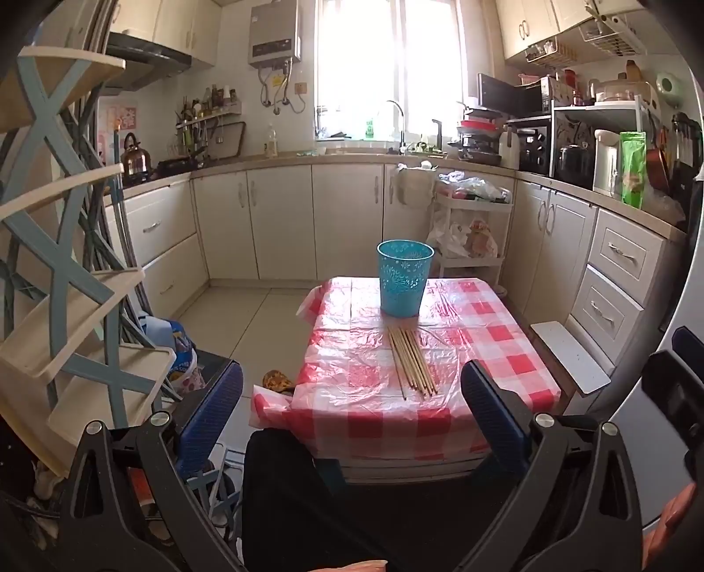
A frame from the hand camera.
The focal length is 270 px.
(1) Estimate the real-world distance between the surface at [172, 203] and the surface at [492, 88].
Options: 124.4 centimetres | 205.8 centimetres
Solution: 205.8 centimetres
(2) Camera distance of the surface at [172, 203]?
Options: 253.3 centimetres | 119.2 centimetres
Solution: 119.2 centimetres
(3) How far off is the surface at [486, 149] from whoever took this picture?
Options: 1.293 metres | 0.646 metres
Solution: 1.293 metres
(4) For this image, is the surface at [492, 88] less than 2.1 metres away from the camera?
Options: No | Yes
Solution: Yes
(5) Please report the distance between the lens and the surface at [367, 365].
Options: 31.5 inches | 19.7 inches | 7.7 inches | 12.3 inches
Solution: 19.7 inches
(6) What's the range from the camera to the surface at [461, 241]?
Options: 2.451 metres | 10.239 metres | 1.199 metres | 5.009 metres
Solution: 1.199 metres
